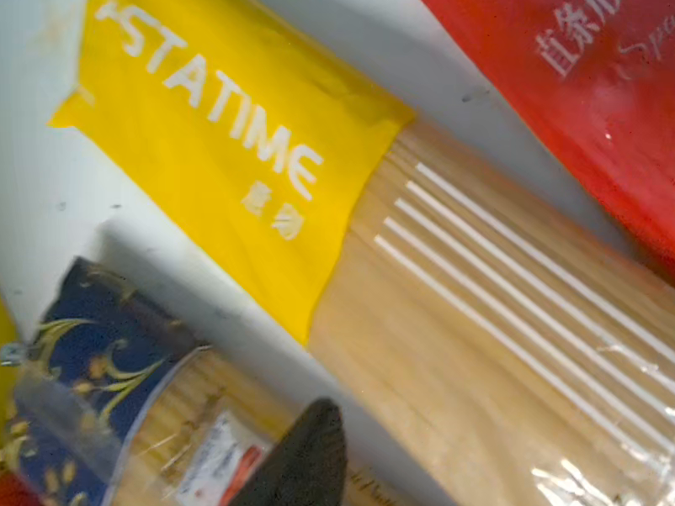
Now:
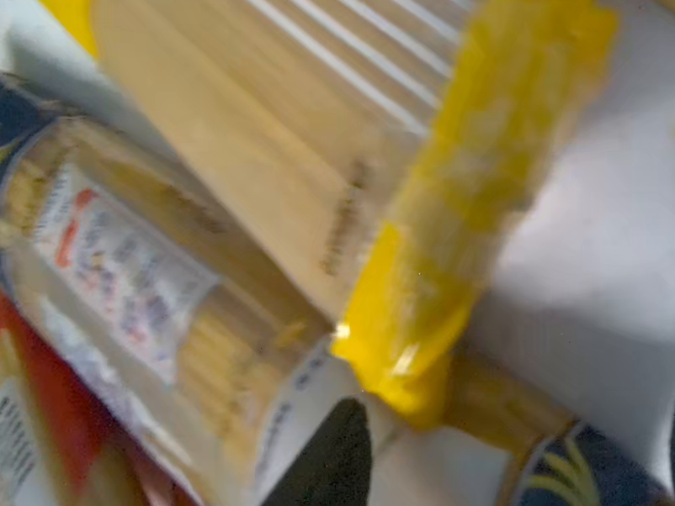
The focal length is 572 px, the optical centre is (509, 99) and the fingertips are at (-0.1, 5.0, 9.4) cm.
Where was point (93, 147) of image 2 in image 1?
[241, 396]
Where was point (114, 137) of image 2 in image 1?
[253, 383]
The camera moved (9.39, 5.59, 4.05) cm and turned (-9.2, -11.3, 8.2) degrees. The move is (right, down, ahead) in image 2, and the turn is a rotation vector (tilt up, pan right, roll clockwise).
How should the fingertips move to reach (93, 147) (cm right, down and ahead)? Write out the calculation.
Match in image 1: (241, 396)
Lens distortion: small
Without the rotation = (241, 396) rotated by (9.2, 11.3, -8.2) degrees = (413, 297)
Shift in x = 413 - 93 = 320 px
Pixels from centre = 413 - 509 = -96 px
Depth = (focal length * move right - pixels from centre * move ahead) / shift = (572 * 9.39 - (-96) * 4.05) / 320 = (5371.08 - (-388.8)) / 320 = 5759.88 / 320 = 18.0 cm
Right of the camera ≈ -13.2 cm
Down from the camera ≈ 1.4 cm
From the fingertips = (right, down, depth) - fingertips = (-13.2, 1.4, 18.0) - (-0.1, 5.0, 9.4) = (-13.1, -3.6, 8.6) cm
Would closing now pinch that exact spot? no
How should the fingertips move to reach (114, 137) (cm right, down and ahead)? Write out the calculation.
Match in image 1: (253, 383)
Lens distortion: small
Without the rotation = (253, 383) rotated by (9.2, 11.3, -8.2) degrees = (421, 285)
Shift in x = 421 - 114 = 307 px
Pixels from centre = 421 - 509 = -88 px
Depth = (focal length * move right - pixels from centre * move ahead) / shift = (572 * 9.39 - (-88) * 4.05) / 307 = (5371.08 - (-356.4)) / 307 = 5727.48 / 307 = 18.7 cm
Right of the camera = (x - centre x) * depth / focal length = (114 - 509) * 18.7 / 572 = -12.9 cm
Down from the camera = (y - centre y) * depth / focal length = (137 - 99) * 18.7 / 572 = 1.2 cm
From the fingertips = (right, down, depth) - fingertips = (-12.9, 1.2, 18.7) - (-0.1, 5.0, 9.4) = (-12.8, -3.8, 9.3) cm
Would closing now pinch that exact spot? no
